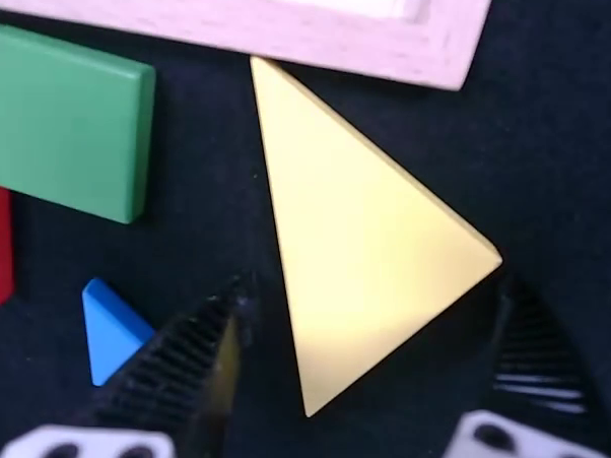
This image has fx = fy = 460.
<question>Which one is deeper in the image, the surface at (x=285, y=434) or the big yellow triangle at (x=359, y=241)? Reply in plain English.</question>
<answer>The surface at (x=285, y=434) is farther.</answer>
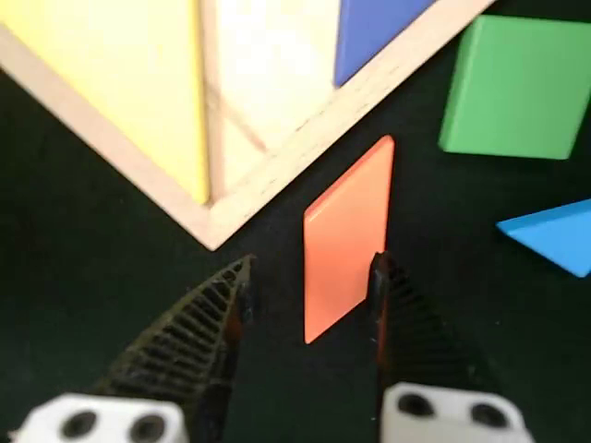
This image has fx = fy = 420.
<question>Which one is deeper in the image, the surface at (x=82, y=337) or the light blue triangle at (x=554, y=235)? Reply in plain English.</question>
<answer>The surface at (x=82, y=337) is farther.</answer>
